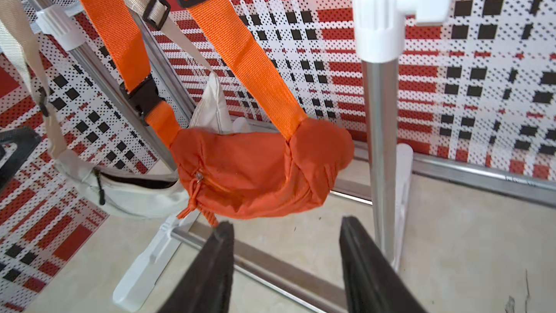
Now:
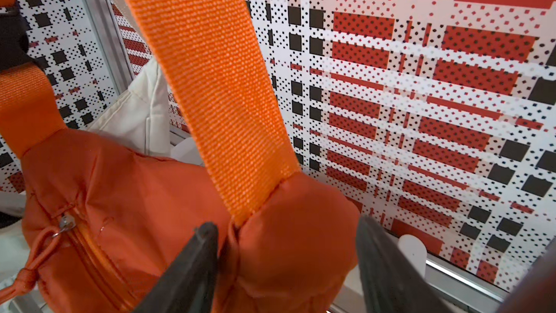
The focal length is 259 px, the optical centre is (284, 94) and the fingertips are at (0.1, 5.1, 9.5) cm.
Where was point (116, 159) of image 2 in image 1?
[209, 139]
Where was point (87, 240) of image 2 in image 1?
[211, 182]
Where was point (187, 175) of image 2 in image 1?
[251, 138]
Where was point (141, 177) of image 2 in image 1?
[226, 146]
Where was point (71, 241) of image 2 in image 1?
[205, 184]
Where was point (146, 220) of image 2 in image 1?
[237, 166]
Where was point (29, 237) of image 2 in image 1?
[186, 185]
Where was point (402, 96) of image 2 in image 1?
[375, 54]
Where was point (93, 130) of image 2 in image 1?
[192, 126]
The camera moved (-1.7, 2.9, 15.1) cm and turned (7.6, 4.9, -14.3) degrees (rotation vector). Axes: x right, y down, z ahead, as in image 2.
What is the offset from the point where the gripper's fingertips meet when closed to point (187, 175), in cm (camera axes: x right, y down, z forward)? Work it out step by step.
In image 1: (251, 138)
Lens distortion: small, but non-square pixels can throw off triangulation
Estimated depth ≈ 24.0 cm
Right of the camera ≈ -9.0 cm
Down from the camera ≈ 7.0 cm
From the fingertips = (right, down, depth) - fingertips = (-9.0, 7.0, 24.0) - (0.1, 5.1, 9.5) = (-9.1, 1.9, 14.5) cm
Between the fingers? no
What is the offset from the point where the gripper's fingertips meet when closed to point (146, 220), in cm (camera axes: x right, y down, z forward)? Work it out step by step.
In image 1: (237, 166)
Lens distortion: small, but non-square pixels can throw off triangulation
Estimated depth ≈ 21.2 cm
Right of the camera ≈ -11.3 cm
Down from the camera ≈ 9.6 cm
From the fingertips = (right, down, depth) - fingertips = (-11.3, 9.6, 21.2) - (0.1, 5.1, 9.5) = (-11.4, 4.5, 11.7) cm
Between the fingers? no
